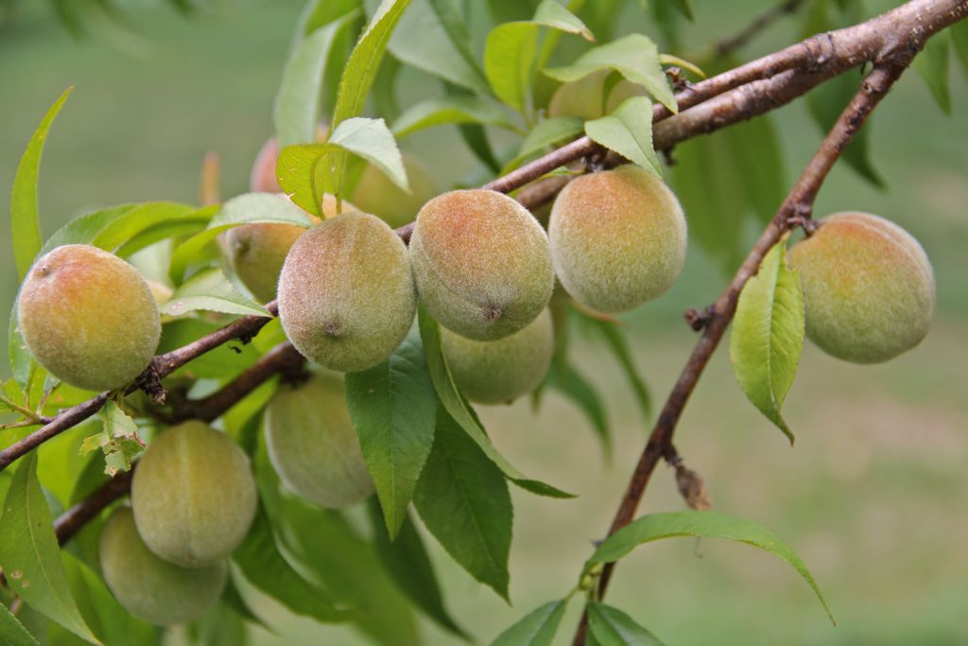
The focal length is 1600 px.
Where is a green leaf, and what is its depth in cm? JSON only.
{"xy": [700, 529], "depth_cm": 45.6}
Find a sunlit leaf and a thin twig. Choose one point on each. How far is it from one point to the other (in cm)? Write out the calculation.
Sunlit leaf: at (768, 336), depth ≈ 45.9 cm
Thin twig: at (198, 410), depth ≈ 50.1 cm
Offset across the image ≈ 17.2 cm
Depth offset = 50.1 - 45.9 = 4.2 cm
Straight-line distance = √(offset across the image² + depth offset²) = √(17.2² + 4.2²) = 17.7 cm
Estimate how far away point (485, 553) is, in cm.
48.2
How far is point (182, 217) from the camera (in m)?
0.497
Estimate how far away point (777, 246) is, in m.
0.475
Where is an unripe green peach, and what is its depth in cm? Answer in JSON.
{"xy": [347, 293], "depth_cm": 42.2}
